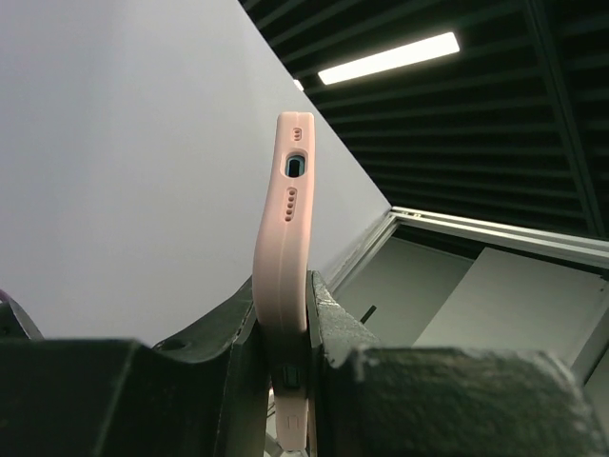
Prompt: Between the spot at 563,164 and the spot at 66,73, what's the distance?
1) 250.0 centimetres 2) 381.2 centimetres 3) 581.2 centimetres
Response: 1)

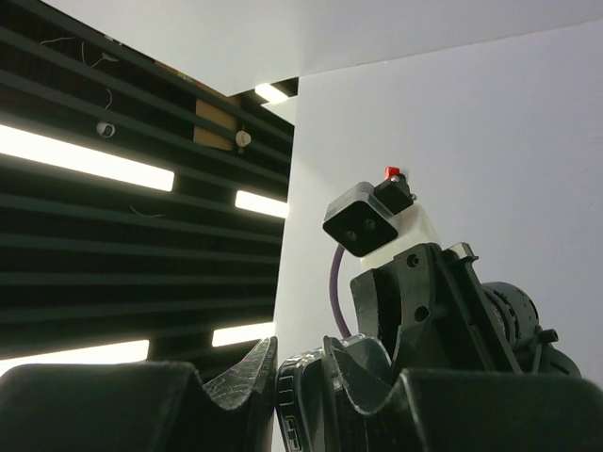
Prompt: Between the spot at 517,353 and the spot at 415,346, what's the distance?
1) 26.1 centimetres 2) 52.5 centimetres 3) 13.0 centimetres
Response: 3)

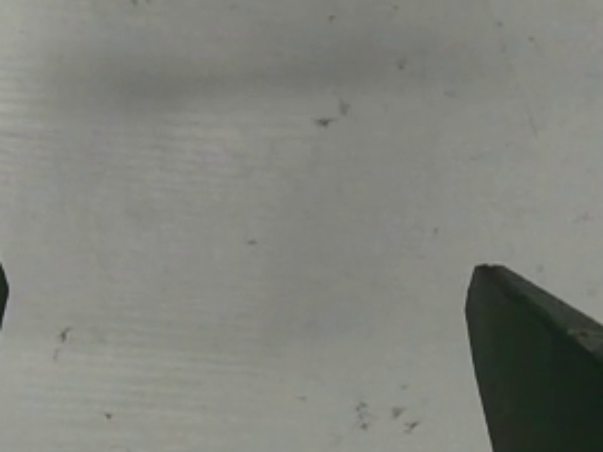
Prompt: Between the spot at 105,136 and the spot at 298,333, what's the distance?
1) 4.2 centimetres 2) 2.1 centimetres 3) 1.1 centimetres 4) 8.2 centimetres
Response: 4)

